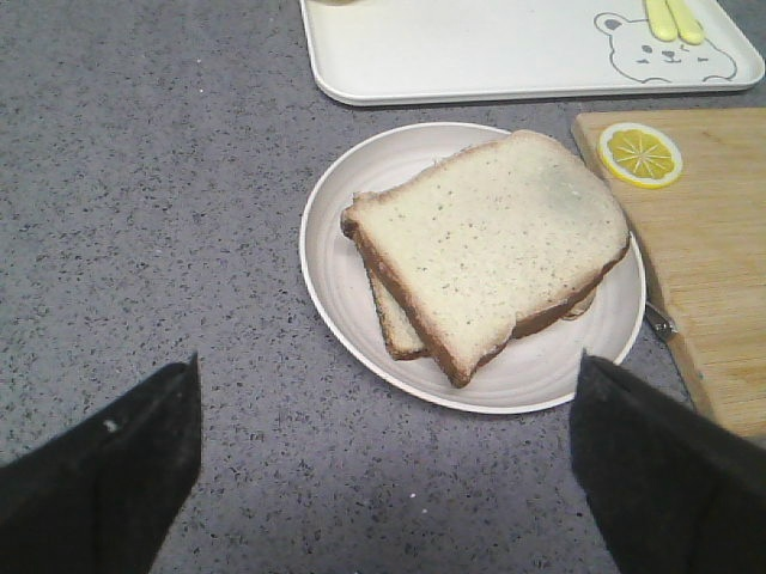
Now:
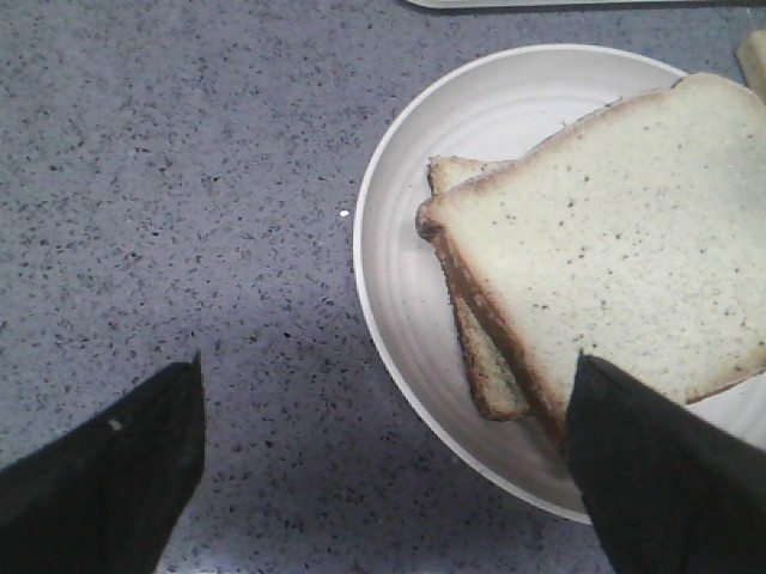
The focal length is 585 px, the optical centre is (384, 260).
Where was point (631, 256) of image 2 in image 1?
[479, 237]
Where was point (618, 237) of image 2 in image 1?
[470, 226]
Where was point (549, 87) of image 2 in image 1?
[437, 151]
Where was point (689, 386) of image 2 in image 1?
[518, 312]
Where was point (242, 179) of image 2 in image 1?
[222, 215]
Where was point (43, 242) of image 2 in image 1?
[77, 257]
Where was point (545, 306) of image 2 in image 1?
[424, 268]
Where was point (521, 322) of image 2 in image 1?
[409, 278]
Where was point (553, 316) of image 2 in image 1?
[430, 273]
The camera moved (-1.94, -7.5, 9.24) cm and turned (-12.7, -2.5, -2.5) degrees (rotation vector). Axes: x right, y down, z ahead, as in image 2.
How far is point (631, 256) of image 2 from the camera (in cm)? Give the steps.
Match in image 1: (479, 237)
Lens distortion: small
Without the rotation = (479, 237) rotated by (12.7, 2.5, 2.5) degrees = (513, 108)
Shift in y = 108 - 256 = -148 px
Pixels from centre = 108 - 260 = -152 px
Depth = (focal length × move down - pixels from centre × move ahead) / shift = (585 × (-7.5) - (-152) × 9.24) / (-148) = (-4387.5 - (-1404.48)) / (-148) = -2983.02 / (-148) = 20.2 cm
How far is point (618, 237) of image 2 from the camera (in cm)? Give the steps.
Match in image 1: (470, 226)
Lens distortion: small
Without the rotation = (470, 226) rotated by (12.7, 2.5, 2.5) degrees = (505, 96)
Shift in y = 96 - 237 = -141 px
Pixels from centre = 96 - 260 = -164 px
Depth = (focal length × move down - pixels from centre × move ahead) / shift = (585 × (-7.5) - (-164) × 9.24) / (-141) = (-4387.5 - (-1515.36)) / (-141) = -2872.14 / (-141) = 20.4 cm
